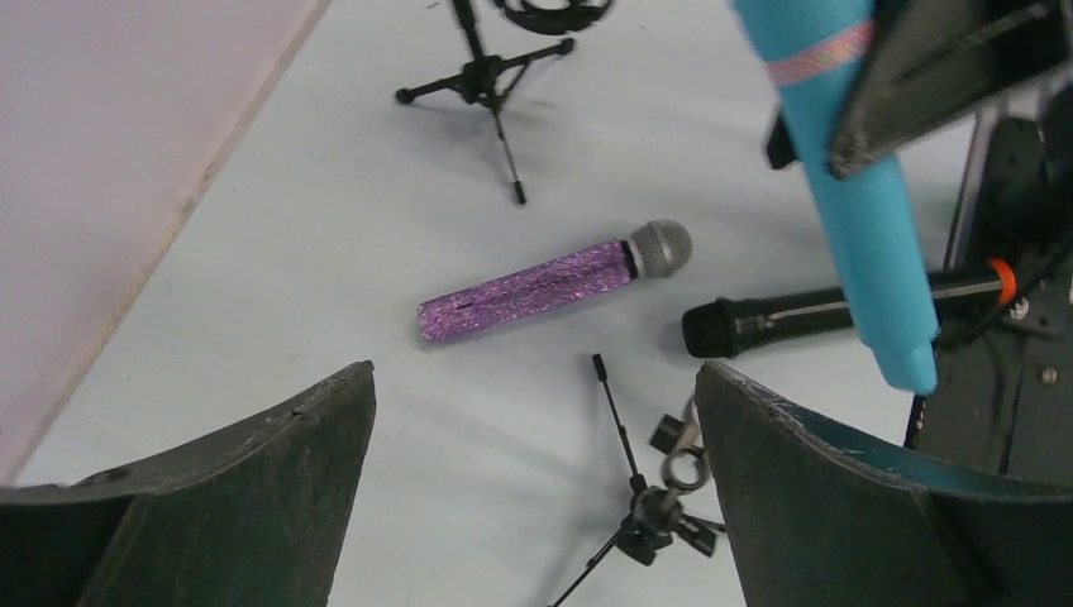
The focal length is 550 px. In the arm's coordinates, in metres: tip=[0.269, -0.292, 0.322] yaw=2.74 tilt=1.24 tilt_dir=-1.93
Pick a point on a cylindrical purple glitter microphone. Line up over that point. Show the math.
Cylindrical purple glitter microphone: at (605, 266)
Spot straight below the gripper: (596, 466)
Gap right in the image ≈ 0.016 m
Gap up in the image ≈ 0.157 m
Image right, in the arm's axes = (cos(yaw), sin(yaw)) = (cos(2.74), sin(2.74)) = (-0.920, 0.391)
Image up, in the arm's axes = (-sin(yaw), cos(yaw)) = (-0.391, -0.920)
Move = gap right · image right + gap up · image up = 0.016 · (-0.920, 0.391) + 0.157 · (-0.391, -0.920) = (-0.076, -0.138) m
Target = tip + move = (0.269, -0.292) + (-0.076, -0.138) = (0.193, -0.430) m
Length of the move = √((-0.076)² + (-0.138)²) = 0.158 m
Lined up before the move (within 0.02 m)? 0.158 ≥ 0.02, so no
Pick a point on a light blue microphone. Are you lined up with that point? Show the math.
Light blue microphone: at (810, 34)
Spot straight below the gripper: (596, 466)
Gap right in the image ≈ 0.096 m
Gap up in the image ≈ 0.119 m
Image right, in the arm's axes = (cos(yaw), sin(yaw)) = (cos(2.74), sin(2.74)) = (-0.920, 0.391)
Image up, in the arm's axes = (-sin(yaw), cos(yaw)) = (-0.391, -0.920)
Move = gap right · image right + gap up · image up = 0.096 · (-0.920, 0.391) + 0.119 · (-0.391, -0.920) = (-0.135, -0.072) m
Target = tip + move = (0.269, -0.292) + (-0.135, -0.072) = (0.134, -0.364) m
Length of the move = √((-0.135)² + (-0.072)²) = 0.153 m
Lined up (within 0.02 m)? 0.153 ≥ 0.02, so no
